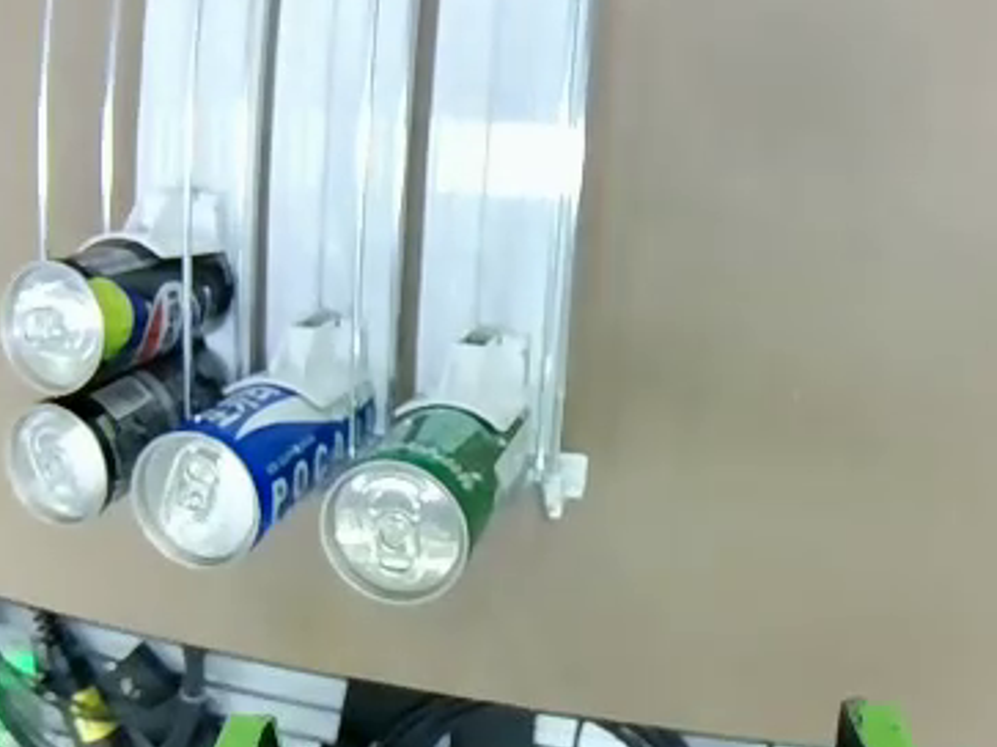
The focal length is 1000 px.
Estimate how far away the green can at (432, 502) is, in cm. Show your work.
True size ≈ 4.7 cm
Opposite edges: (361, 462), (482, 531)
Size in pixels = sqrt((482 - 361)^2 + (531 - 462)^2) = 139 px
Distance = focal length * true size / size in pixels = 1000 * 4.7 / 139 = 33.8 cm
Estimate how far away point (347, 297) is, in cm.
44.9
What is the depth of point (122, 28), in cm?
43.3
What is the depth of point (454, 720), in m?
0.672
